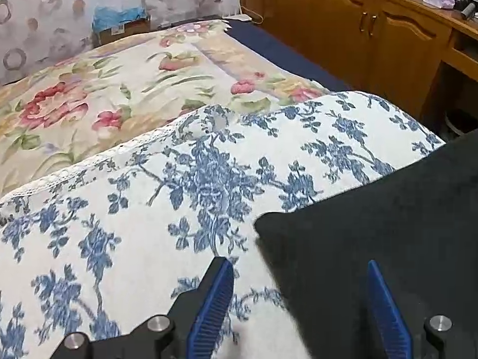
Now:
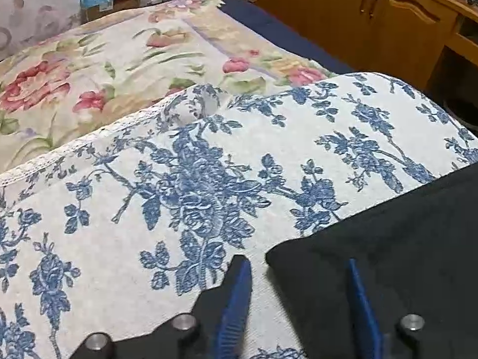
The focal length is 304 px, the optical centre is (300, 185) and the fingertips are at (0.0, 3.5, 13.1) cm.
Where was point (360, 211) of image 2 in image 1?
[331, 196]
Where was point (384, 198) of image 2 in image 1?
[351, 187]
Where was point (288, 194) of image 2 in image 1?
[278, 185]
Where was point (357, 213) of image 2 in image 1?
[328, 198]
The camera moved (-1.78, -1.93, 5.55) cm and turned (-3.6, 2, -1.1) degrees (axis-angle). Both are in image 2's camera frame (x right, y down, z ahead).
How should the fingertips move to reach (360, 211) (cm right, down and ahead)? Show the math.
Match in image 1: (331, 196)
Lens distortion: small
With the camera's turn undone = (331, 196) rotated by (3.6, -2, 1.1) degrees = (320, 177)
Shift in x = 320 - 360 = -40 px
Pixels from centre = 320 - 300 = 20 px
Depth = (focal length * move right - pixels from centre * move ahead) / shift = (304 * (-1.78) - 20 * 5.55) / (-40) = (-541.12 - 111) / (-40) = -652.12 / (-40) = 16.3 cm
Right of the camera = (x - centre x) * depth / focal length = (360 - 300) * 16.3 / 304 = 3.2 cm
Down from the camera = (y - centre y) * depth / focal length = (211 - 185) * 16.3 / 304 = 1.4 cm
Offset = (right, down, depth) - fingertips = (3.2, 1.4, 16.3) - (0.0, 3.5, 13.1) = (3.2, -2.1, 3.2) cm
Between the fingers? no
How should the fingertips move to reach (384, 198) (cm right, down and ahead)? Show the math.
Match in image 1: (351, 187)
Lens distortion: small
With the camera's turn undone = (351, 187) rotated by (3.6, -2, 1.1) degrees = (340, 169)
Shift in x = 340 - 384 = -44 px
Pixels from centre = 340 - 300 = 40 px
Depth = (focal length * move right - pixels from centre * move ahead) / shift = (304 * (-1.78) - 40 * 5.55) / (-44) = (-541.12 - 222) / (-44) = -763.12 / (-44) = 17.3 cm
Right of the camera = (x - centre x) * depth / focal length = (384 - 300) * 17.3 / 304 = 4.8 cm
Down from the camera = (y - centre y) * depth / focal length = (198 - 185) * 17.3 / 304 = 0.7 cm
Offset = (right, down, depth) - fingertips = (4.8, 0.7, 17.3) - (0.0, 3.5, 13.1) = (4.8, -2.8, 4.2) cm
Between the fingers? no
